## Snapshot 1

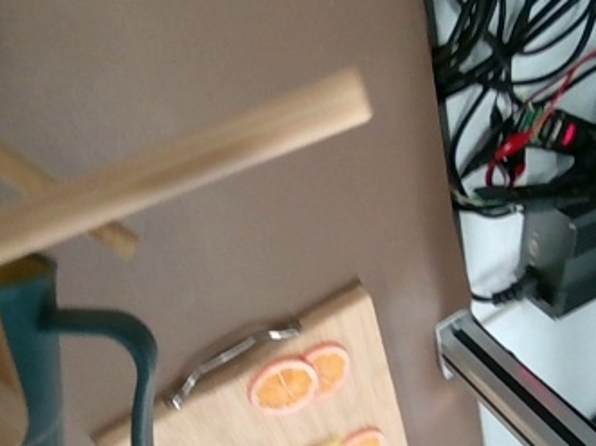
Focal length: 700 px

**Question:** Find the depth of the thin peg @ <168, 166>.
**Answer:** 125 mm

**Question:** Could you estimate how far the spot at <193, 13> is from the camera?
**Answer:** 393 mm

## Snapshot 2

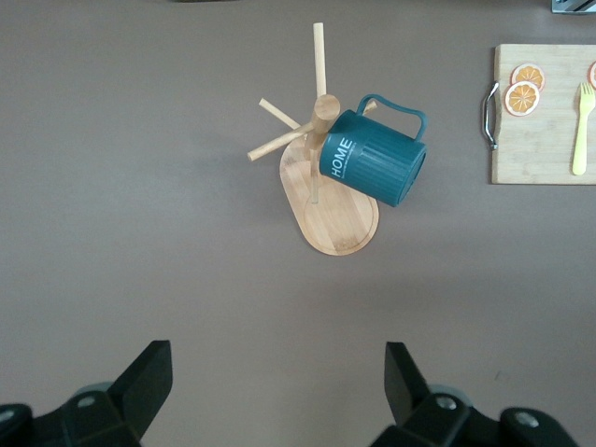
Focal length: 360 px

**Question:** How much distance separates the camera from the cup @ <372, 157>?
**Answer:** 380 mm

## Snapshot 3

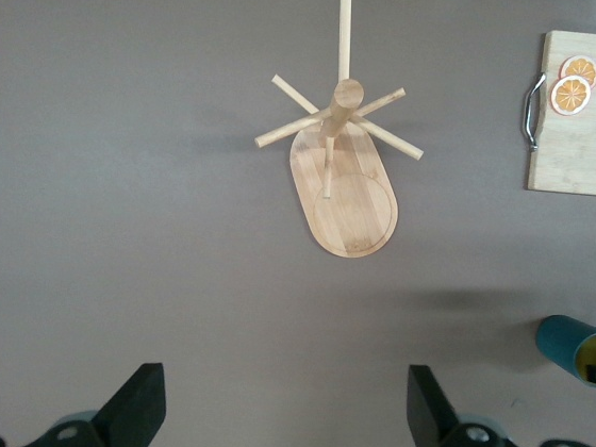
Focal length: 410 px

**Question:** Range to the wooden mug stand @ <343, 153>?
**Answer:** 618 mm

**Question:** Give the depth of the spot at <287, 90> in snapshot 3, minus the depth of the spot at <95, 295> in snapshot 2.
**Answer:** -131 mm

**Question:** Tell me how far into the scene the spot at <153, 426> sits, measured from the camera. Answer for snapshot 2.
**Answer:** 634 mm

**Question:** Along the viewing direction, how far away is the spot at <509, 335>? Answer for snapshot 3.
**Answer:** 650 mm

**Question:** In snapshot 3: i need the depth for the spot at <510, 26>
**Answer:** 619 mm

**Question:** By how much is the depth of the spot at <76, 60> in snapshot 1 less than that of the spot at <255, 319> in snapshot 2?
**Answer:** 259 mm

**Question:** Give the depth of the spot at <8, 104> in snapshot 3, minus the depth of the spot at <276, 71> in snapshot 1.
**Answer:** 185 mm

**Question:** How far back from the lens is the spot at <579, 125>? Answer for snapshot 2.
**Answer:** 620 mm

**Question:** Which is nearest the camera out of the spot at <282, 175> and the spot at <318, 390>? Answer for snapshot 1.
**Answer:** the spot at <282, 175>

